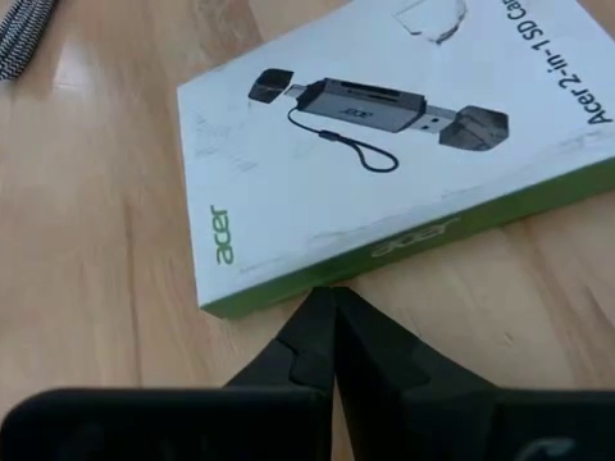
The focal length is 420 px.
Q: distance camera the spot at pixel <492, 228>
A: Depth: 0.093 m.
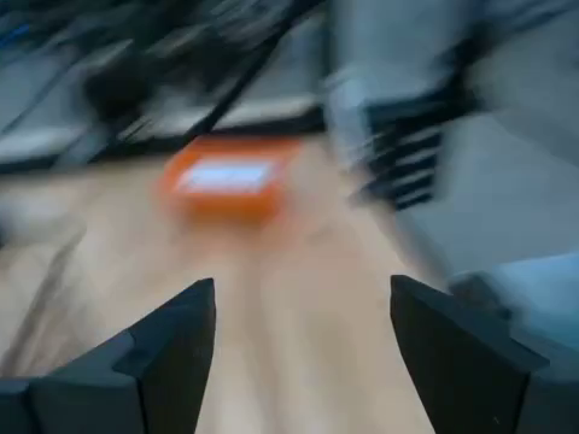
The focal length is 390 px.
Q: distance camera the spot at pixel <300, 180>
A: Depth: 0.557 m.
